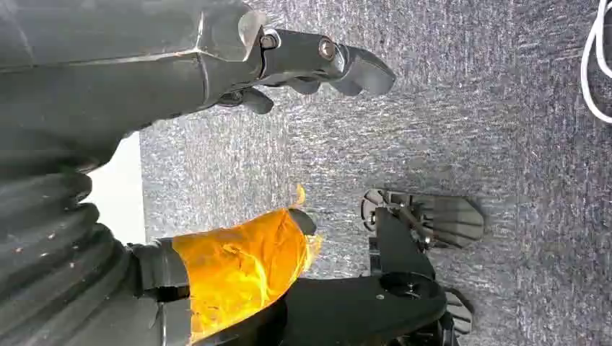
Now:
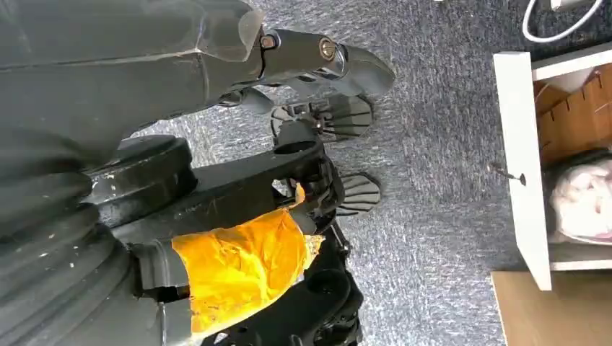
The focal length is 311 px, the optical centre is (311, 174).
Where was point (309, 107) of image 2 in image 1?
[409, 200]
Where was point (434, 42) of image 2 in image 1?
[590, 167]
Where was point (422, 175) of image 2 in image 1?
[537, 321]
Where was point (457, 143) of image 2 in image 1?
[600, 300]
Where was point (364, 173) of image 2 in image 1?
[456, 291]
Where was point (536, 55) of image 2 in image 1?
out of view
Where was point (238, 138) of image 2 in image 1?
[322, 206]
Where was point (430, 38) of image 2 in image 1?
[585, 161]
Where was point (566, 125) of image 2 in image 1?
out of view
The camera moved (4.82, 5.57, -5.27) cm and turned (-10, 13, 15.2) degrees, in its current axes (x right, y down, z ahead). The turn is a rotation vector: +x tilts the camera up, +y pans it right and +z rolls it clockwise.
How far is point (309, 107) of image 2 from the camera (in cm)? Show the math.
In image 1: (409, 200)
Lens distortion: small
With the camera's turn undone = (409, 200) rotated by (10, -13, -15.2) degrees = (333, 130)
Disparity in x = 333 - 309 = 24 px
Pixels from centre = 333 - 311 = 22 px
Depth = (focal length * move right - pixels from centre * move ahead) / disparity = (311 * 4.82 - 22 * (-5.27)) / 24 = (1499.02 - (-115.94)) / 24 = 1614.96 / 24 = 67.3 cm
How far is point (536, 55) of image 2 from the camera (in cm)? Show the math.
In image 1: out of view, so can't triangulate
Depth by eye: about 51.7 cm
